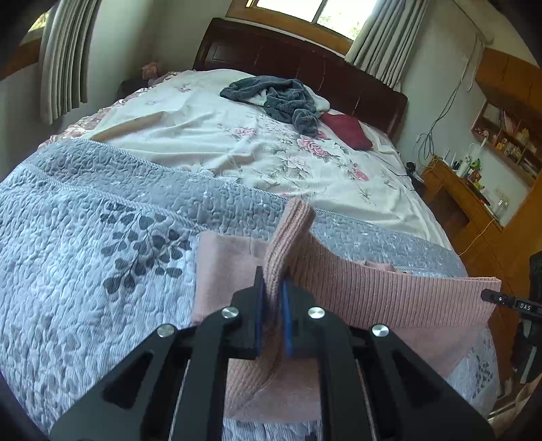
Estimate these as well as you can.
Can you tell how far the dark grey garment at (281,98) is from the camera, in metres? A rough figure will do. ~0.98 m
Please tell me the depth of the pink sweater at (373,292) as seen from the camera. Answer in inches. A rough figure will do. ~6 in
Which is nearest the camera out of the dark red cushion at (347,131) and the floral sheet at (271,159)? the floral sheet
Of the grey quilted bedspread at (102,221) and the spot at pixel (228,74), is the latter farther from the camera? yes
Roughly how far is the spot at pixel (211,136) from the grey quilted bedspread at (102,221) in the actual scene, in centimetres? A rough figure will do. ~45 cm
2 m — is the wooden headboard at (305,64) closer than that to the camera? yes
